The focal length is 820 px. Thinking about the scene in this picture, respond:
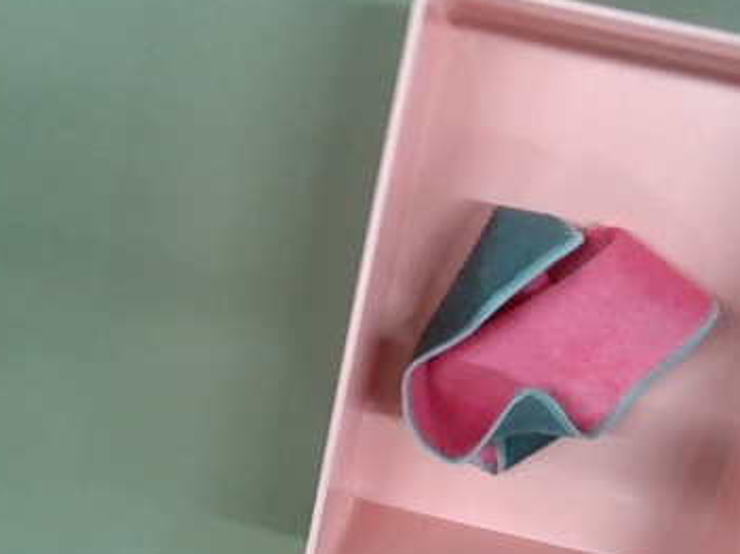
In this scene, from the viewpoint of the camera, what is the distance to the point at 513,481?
504mm

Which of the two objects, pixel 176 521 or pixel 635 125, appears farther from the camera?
pixel 176 521

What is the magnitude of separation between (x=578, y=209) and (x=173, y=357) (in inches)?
10.21

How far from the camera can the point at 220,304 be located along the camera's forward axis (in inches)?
19.51

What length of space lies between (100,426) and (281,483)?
0.404 feet

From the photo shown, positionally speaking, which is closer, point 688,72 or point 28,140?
point 688,72

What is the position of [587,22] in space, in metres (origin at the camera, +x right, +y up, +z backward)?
(0.096, 0.112, -0.359)

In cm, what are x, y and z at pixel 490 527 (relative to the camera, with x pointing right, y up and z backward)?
(7.7, -16.0, -51.4)

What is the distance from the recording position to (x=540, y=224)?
0.436 metres

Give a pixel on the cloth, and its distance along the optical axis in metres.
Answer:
[549,342], 0.444 metres

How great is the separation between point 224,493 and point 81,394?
112mm

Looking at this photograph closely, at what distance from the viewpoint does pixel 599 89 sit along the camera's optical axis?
1.426 feet

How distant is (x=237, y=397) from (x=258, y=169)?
144 millimetres

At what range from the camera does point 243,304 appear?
494mm

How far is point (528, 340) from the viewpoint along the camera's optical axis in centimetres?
44.6

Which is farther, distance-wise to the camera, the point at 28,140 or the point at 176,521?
the point at 176,521

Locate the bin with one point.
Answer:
(363, 390)

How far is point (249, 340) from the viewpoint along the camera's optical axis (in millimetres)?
500

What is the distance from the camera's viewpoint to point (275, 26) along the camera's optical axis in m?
0.448
